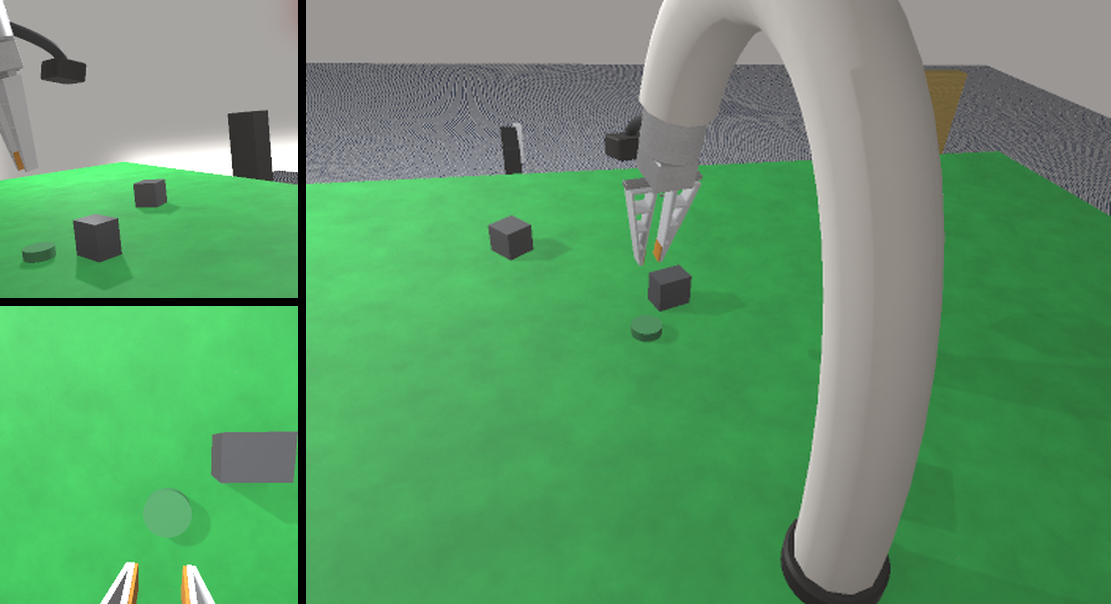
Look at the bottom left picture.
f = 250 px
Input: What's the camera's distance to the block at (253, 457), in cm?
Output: 16 cm.
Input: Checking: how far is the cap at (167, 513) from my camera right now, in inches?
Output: 8 in.
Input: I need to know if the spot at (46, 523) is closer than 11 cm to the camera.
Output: No.
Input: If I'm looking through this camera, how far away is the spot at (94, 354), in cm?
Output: 21 cm.
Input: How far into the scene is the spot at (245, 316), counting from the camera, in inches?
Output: 8 in.
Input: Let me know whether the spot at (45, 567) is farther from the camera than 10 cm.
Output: Yes.
